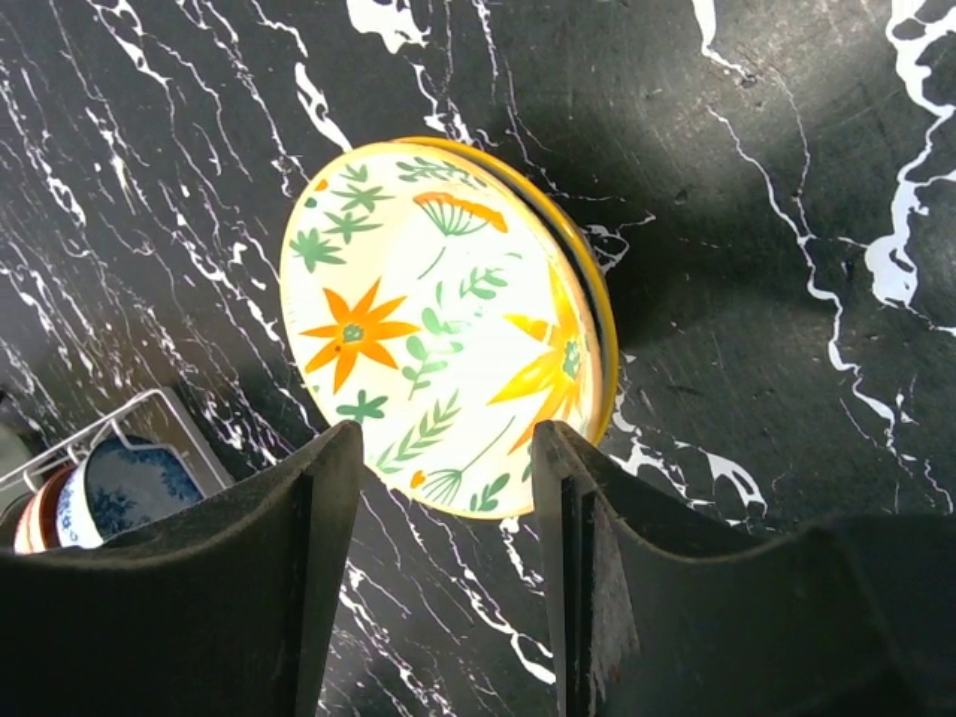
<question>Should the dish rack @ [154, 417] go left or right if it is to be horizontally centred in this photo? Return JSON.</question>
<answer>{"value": "right"}</answer>
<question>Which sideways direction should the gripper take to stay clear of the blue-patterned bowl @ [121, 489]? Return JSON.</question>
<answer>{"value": "right"}</answer>
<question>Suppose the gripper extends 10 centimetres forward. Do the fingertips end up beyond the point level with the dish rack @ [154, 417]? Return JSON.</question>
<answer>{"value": false}</answer>
